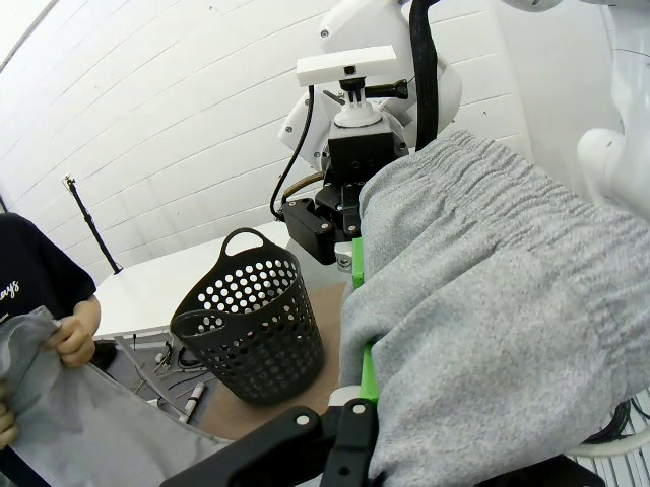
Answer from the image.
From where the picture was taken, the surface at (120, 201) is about 2.04 m away.
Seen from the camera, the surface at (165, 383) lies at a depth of 2.12 m.
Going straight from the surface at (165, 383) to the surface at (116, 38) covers 2.10 m.
